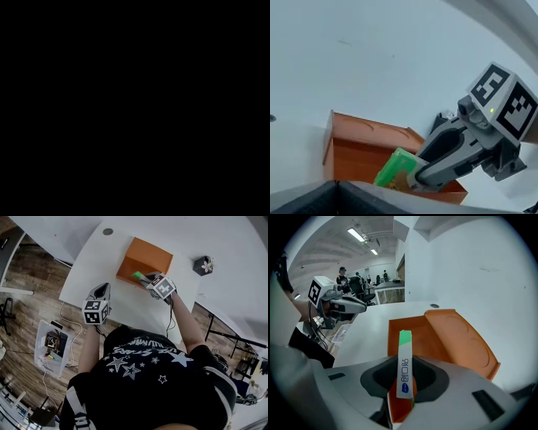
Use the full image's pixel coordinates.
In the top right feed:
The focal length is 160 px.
(1) In this image, which is closer: the orange box @ column 361, row 147 or the bandage box @ column 397, row 166?
Solution: The bandage box is nearer.
(2) Would you say point column 401, row 5 is behind point column 348, row 19, depth-wise, from the camera's view? Answer yes or no.
Solution: yes
(3) Range to point column 436, row 104?
Solution: It's 0.704 m away.
(4) Give me the range from the camera to point column 454, row 7.
Solution: Approximately 0.647 m.
(5) Work out how far point column 393, row 61 is from the camera's viewpoint.
Solution: Its depth is about 0.577 m.
(6) Range to point column 432, row 48?
Solution: About 0.637 m from the camera.
(7) Between the bandage box @ column 397, row 166 and the orange box @ column 361, row 147, what's the distance?
Solution: They're about 0.110 m apart.
